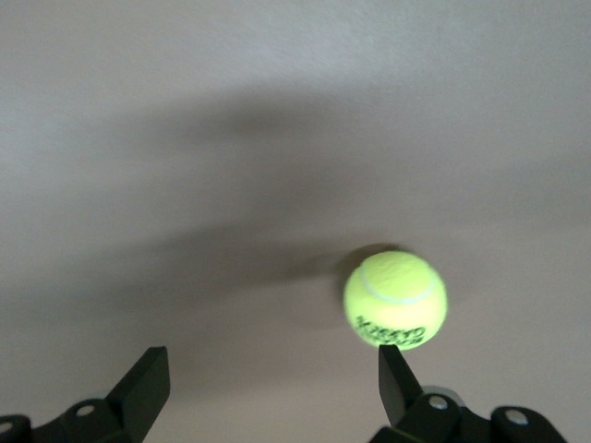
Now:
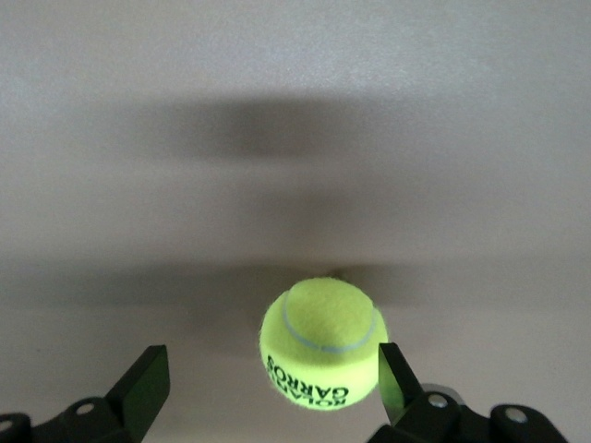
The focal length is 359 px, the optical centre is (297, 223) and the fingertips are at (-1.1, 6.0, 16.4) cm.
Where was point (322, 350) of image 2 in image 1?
[402, 304]
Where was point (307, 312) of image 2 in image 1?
[383, 279]
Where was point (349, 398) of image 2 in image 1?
[425, 335]
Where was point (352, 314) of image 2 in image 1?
[415, 274]
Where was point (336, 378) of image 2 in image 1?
[415, 322]
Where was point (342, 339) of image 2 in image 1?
[413, 293]
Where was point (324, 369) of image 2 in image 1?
[405, 317]
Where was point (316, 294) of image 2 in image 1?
[385, 265]
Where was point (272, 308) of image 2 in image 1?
[353, 282]
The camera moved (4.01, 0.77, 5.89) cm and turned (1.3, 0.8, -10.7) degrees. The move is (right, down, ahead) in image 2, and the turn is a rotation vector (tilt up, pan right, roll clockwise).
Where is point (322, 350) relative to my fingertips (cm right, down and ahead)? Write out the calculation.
Match in image 1: (402, 304)
Lens distortion: small
With the camera's turn undone = (402, 304) rotated by (-1.3, -0.8, 10.7) degrees = (380, 330)
Disparity in x = 380 - 322 = 58 px
Pixels from centre = 380 - 297 = 83 px
Depth = (focal length · move right - pixels from centre · move ahead) / disparity = (359 · 4.01 - 83 · 5.89) / 58 = (1439.59 - 488.87) / 58 = 950.72 / 58 = 16.4 cm
Right of the camera = (x - centre x) · depth / focal length = (322 - 297) · 16.4 / 359 = 1.1 cm
Down from the camera = (y - centre y) · depth / focal length = (350 - 223) · 16.4 / 359 = 5.8 cm
Offset = (right, down, depth) - fingertips = (1.1, 5.8, 16.4) - (-1.1, 6.0, 16.4) = (2.2, -0.2, 0.0) cm
If I closed now, would that point be between the fingertips? maybe
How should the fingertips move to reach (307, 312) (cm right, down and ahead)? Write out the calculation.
Match in image 1: (383, 279)
Lens distortion: small
With the camera's turn undone = (383, 279) rotated by (-1.3, -0.8, 10.7) degrees = (365, 302)
Disparity in x = 365 - 307 = 58 px
Pixels from centre = 365 - 297 = 68 px
Depth = (focal length · move right - pixels from centre · move ahead) / disparity = (359 · 4.01 - 68 · 5.89) / 58 = (1439.59 - 400.52) / 58 = 1039.07 / 58 = 17.9 cm
Right of the camera = (x - centre x) · depth / focal length = (307 - 297) · 17.9 / 359 = 0.5 cm
Down from the camera = (y - centre y) · depth / focal length = (312 - 223) · 17.9 / 359 = 4.4 cm
Offset = (right, down, depth) - fingertips = (0.5, 4.4, 17.9) - (-1.1, 6.0, 16.4) = (1.6, -1.6, 1.5) cm
If I closed now, would that point be between the fingertips? no
